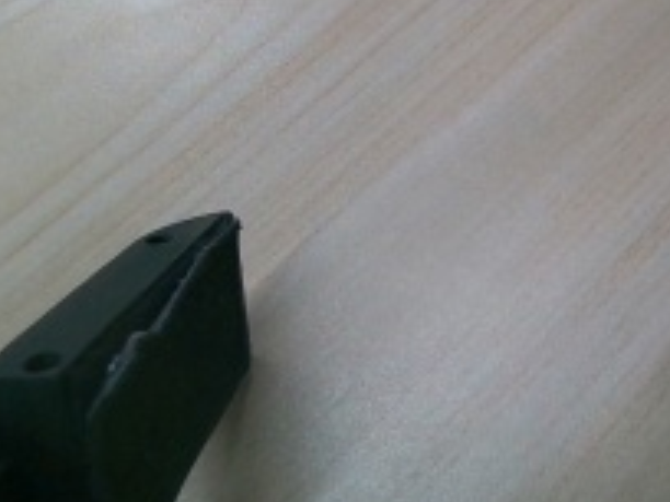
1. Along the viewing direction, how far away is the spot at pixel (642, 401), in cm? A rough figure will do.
About 9 cm
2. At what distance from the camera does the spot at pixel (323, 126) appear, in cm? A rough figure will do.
About 12 cm
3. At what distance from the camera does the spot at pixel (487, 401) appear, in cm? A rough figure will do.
About 10 cm
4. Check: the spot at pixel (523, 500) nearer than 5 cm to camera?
No
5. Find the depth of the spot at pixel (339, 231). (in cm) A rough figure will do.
About 11 cm
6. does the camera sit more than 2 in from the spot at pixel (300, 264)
Yes
